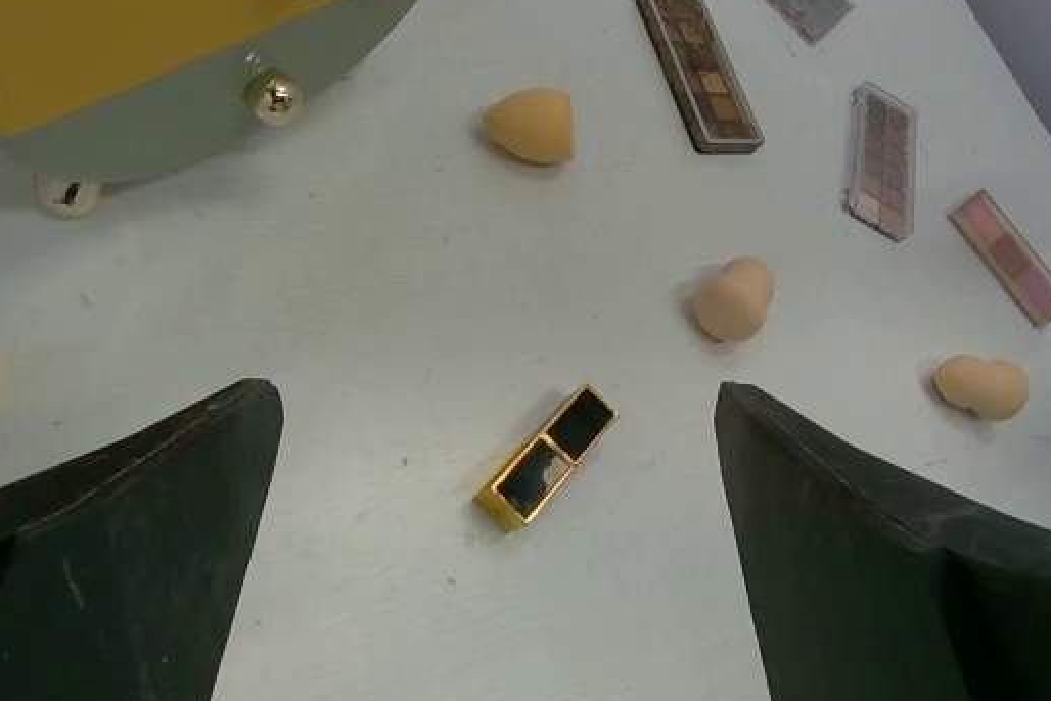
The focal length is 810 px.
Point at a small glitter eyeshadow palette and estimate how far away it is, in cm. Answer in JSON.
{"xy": [526, 485], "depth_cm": 35.2}
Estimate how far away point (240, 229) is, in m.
0.371
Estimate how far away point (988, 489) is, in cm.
49.8
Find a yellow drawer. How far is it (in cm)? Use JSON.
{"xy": [54, 11], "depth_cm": 22.4}
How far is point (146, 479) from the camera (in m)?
0.100
